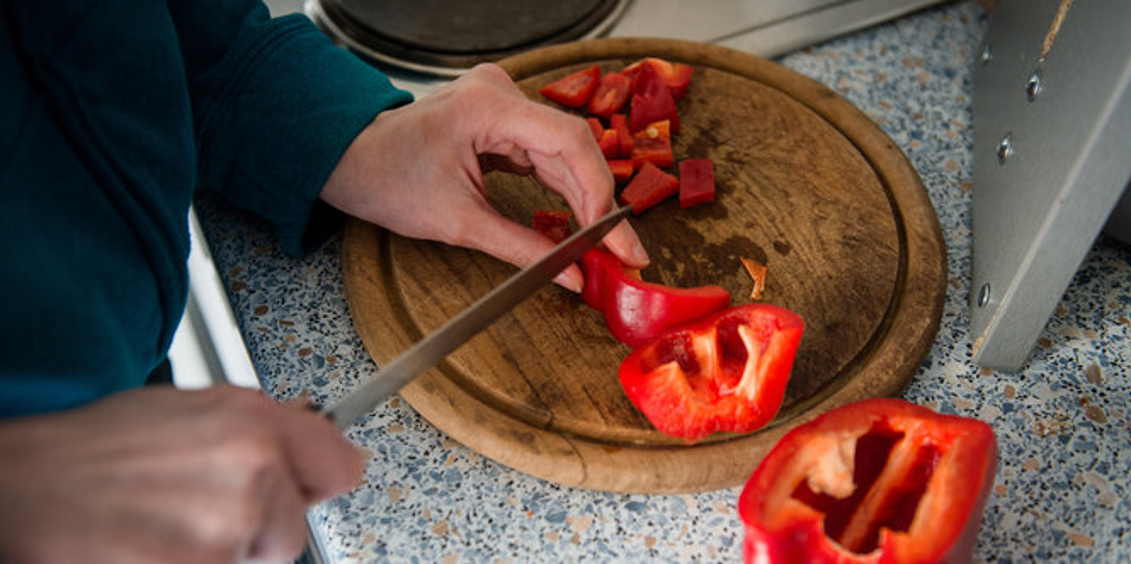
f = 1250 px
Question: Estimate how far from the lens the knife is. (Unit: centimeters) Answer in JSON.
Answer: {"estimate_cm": 52}

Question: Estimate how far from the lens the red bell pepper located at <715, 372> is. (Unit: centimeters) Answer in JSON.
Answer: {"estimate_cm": 57}

